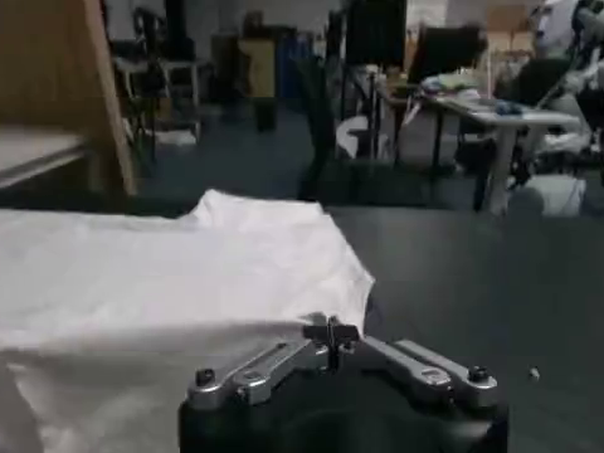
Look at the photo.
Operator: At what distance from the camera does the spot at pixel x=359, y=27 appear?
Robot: 2.20 m
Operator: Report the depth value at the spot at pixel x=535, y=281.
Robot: 0.45 m
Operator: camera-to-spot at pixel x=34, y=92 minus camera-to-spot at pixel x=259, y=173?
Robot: -2.17 m
